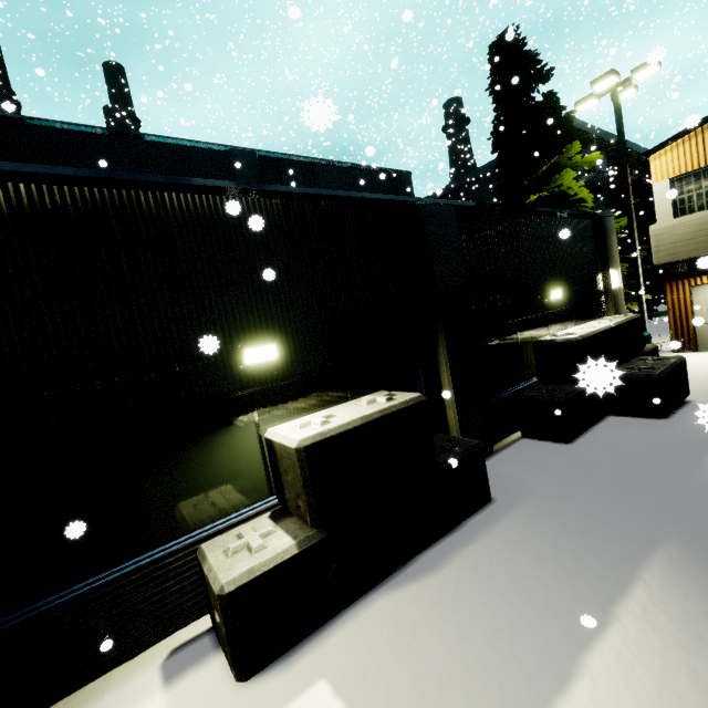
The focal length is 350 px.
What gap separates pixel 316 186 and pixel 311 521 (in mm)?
13963

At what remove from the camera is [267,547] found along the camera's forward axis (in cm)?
360

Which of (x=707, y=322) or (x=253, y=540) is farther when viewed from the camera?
(x=707, y=322)

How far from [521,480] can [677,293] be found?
42.2ft

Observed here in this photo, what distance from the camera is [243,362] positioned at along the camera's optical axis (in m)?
4.39

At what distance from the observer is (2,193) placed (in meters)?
3.31

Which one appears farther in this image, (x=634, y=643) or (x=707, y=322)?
(x=707, y=322)

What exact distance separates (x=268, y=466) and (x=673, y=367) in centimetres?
862

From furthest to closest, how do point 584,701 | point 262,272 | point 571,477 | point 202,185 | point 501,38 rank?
point 501,38 → point 571,477 → point 262,272 → point 202,185 → point 584,701

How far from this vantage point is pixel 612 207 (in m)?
27.0

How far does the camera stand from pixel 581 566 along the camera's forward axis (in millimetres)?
3832

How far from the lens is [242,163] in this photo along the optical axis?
12.6 metres

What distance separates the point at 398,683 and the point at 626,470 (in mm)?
4791

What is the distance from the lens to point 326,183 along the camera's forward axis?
14891 mm

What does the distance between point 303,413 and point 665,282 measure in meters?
15.7

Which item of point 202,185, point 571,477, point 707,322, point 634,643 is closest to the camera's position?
point 634,643

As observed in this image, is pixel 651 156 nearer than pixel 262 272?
No

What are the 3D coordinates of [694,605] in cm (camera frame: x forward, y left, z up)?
(316, -303, -224)

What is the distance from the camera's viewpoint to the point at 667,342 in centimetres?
1611

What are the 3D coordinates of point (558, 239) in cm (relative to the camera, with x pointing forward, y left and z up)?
(955, -550, 309)

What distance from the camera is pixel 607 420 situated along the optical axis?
25.3 feet

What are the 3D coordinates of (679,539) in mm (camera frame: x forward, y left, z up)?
(3967, -3651, -2076)

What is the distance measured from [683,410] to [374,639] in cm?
813
